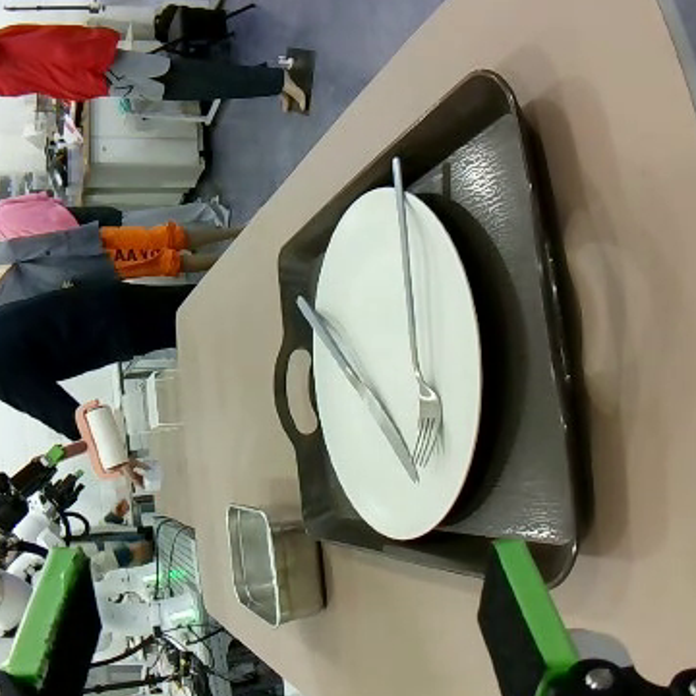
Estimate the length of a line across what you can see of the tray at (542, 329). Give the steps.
Real span: about 29.9 cm
Edge pixels: (407, 132), (442, 565)
Apparent span = sqrt((442 - 407)^2 + (565 - 132)^2) = 434 px
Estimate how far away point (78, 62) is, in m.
2.396
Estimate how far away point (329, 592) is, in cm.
70.3
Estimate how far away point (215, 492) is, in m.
1.145
